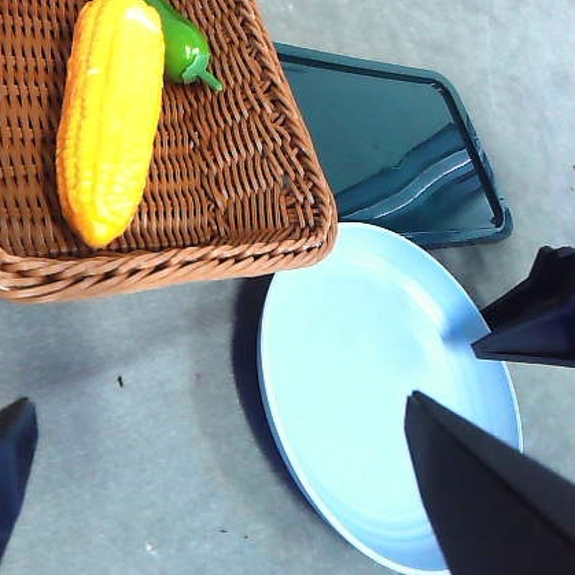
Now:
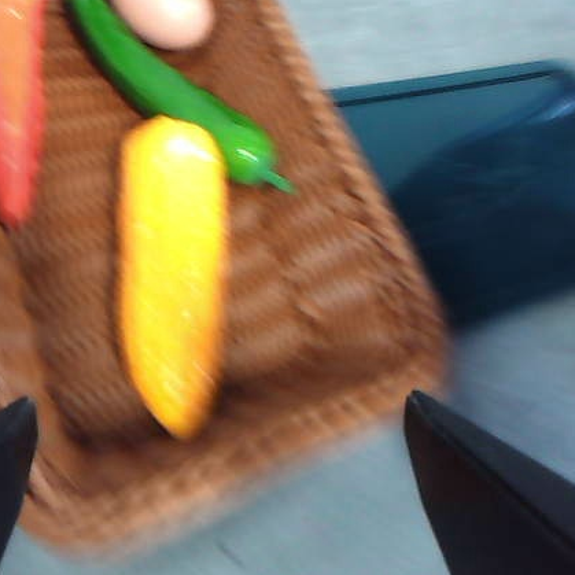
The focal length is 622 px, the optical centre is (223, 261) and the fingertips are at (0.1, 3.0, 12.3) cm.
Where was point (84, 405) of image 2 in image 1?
[8, 231]
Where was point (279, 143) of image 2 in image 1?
[217, 52]
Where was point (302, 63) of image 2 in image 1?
out of view
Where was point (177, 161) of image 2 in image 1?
[131, 26]
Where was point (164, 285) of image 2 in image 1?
[108, 122]
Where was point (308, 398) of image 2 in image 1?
[222, 246]
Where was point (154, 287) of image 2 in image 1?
[99, 122]
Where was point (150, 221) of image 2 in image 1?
[102, 68]
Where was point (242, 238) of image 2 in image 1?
[170, 129]
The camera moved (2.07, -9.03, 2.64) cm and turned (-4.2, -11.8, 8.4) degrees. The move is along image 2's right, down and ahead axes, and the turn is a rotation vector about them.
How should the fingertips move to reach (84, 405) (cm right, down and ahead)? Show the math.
Same point in image 1: (8, 231)
Lens distortion: small
Without the rotation = (8, 231) rotated by (4.2, 11.8, -8.4) degrees = (137, 209)
Parallax in y = 209 − 405 = -196 px
Pixels from centre = 209 − 261 = -52 px
Depth = (focal length × move down − pixels from centre × move ahead) ÷ parallax = (622 × (-9.03) − (-52) × 2.64) ÷ (-196) = (-5616.66 − (-137.28)) ÷ (-196) = -5479.38 ÷ (-196) = 28.0 cm
Right of the camera = (x − centre x) × depth ÷ focal length = (84 − 223) × 28.0 ÷ 622 = -6.3 cm
Down from the camera = (y − centre y) × depth ÷ focal length = (405 − 261) × 28.0 ÷ 622 = 6.5 cm
Offset = (right, down, depth) − fingertips = (-6.3, 6.5, 28.0) − (0.1, 3.0, 12.3) = (-6.4, 3.5, 15.7) cm
Would closing now pinch that exact spot? no
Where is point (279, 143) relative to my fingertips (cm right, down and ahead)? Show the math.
Same point in image 1: (217, 52)
Lens distortion: small
Without the rotation = (217, 52) rotated by (4.2, 11.8, -8.4) degrees = (312, -10)
Parallax in y = -10 − 143 = -153 px
Pixels from centre = -10 − 261 = -271 px
Depth = (focal length × move down − pixels from centre × move ahead) ÷ parallax = (622 × (-9.03) − (-271) × 2.64) ÷ (-153) = (-5616.66 − (-715.44)) ÷ (-153) = -4901.22 ÷ (-153) = 32.0 cm
Right of the camera = (x − centre x) × depth ÷ focal length = (279 − 223) × 32.0 ÷ 622 = 2.9 cm
Down from the camera = (y − centre y) × depth ÷ focal length = (143 − 261) × 32.0 ÷ 622 = -6.1 cm
Offset = (right, down, depth) − fingertips = (2.9, -6.1, 32.0) − (0.1, 3.0, 12.3) = (2.8, -9.1, 19.7) cm
Would closing now pinch that exact spot? no
